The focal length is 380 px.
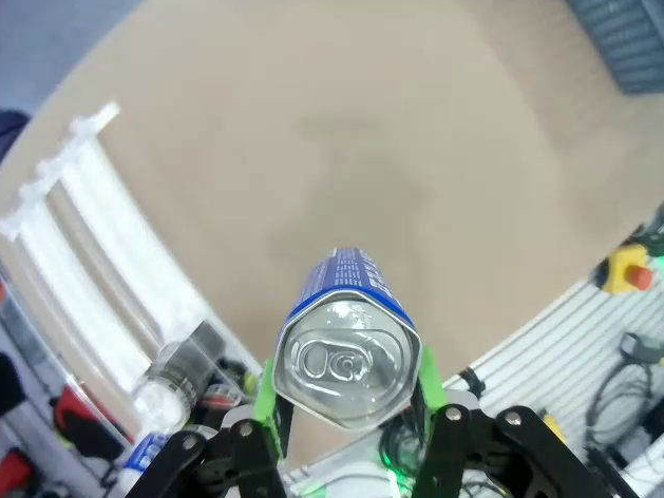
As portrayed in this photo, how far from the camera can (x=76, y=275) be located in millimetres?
410

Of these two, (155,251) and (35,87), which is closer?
(155,251)

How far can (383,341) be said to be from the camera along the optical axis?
0.386 feet

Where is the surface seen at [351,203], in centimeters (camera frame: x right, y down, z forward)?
(2.0, -4.8, 39.8)

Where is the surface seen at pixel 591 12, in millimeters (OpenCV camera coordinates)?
(306, -290, 316)

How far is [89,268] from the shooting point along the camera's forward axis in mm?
409

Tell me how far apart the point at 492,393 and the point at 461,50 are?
1.785 feet

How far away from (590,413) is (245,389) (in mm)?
683

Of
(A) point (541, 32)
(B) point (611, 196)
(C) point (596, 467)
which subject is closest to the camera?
(A) point (541, 32)

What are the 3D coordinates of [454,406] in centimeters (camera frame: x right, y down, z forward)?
(3.7, 4.7, 10.5)

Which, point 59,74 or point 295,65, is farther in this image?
point 59,74

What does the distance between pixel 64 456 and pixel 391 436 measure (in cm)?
184.0

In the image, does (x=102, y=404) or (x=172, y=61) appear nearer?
(x=172, y=61)

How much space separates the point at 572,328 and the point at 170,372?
63.0cm

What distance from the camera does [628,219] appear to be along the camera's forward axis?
39.6 centimetres

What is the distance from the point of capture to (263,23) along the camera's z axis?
0.36 metres

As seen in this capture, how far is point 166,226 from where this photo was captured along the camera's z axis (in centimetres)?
40.2

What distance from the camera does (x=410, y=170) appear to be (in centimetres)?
39.1

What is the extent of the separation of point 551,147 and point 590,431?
2.060ft

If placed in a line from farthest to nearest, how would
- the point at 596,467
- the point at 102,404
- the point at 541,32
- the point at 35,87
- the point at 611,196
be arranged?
the point at 35,87 > the point at 596,467 > the point at 102,404 > the point at 611,196 > the point at 541,32

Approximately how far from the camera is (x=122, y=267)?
1.335 feet

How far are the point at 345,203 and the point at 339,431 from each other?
28.8cm

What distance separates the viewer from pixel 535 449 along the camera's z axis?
0.08 m
